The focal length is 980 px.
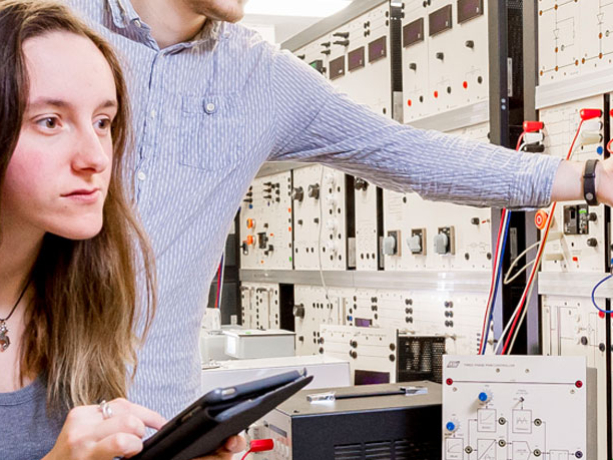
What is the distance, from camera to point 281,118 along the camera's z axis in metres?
1.95

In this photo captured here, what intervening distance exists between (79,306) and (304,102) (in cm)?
79

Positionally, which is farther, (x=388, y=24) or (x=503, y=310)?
(x=388, y=24)

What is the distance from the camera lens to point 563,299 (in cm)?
230

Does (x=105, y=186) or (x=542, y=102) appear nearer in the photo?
(x=105, y=186)

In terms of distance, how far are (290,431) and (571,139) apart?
96cm

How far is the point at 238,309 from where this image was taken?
527 cm

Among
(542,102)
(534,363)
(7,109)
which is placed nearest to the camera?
(7,109)

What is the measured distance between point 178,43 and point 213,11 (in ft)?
0.33

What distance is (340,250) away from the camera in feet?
12.4

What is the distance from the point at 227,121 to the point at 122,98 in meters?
0.52

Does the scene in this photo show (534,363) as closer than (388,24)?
Yes

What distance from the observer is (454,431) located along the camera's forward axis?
177 centimetres

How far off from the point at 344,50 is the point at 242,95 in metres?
1.86

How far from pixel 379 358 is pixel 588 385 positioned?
69.7 inches

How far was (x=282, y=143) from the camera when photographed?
6.57 ft

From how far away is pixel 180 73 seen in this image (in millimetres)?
1848

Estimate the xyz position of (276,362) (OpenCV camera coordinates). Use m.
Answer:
(-0.09, 0.39, 2.99)

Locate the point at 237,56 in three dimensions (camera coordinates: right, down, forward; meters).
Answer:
(-0.13, -0.34, 1.91)

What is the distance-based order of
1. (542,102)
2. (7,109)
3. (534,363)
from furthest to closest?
(542,102), (534,363), (7,109)

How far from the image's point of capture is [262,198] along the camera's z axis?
472cm

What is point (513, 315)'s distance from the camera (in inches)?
100

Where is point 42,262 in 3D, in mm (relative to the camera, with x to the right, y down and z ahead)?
(-362, 42, 1359)
